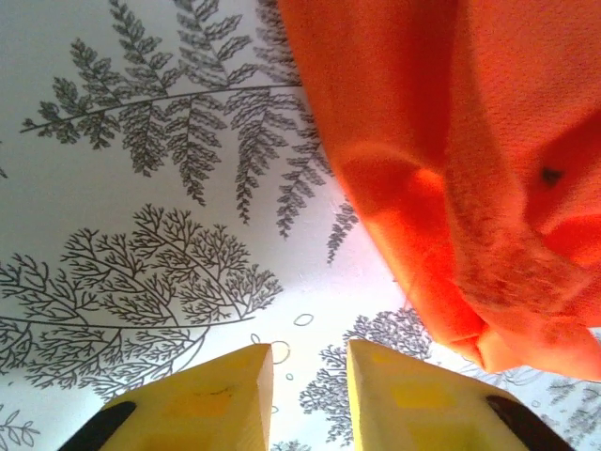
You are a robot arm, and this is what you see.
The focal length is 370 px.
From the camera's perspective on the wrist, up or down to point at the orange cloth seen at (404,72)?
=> Up.
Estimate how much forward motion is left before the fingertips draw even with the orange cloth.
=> 28mm.
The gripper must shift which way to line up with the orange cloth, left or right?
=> Right.
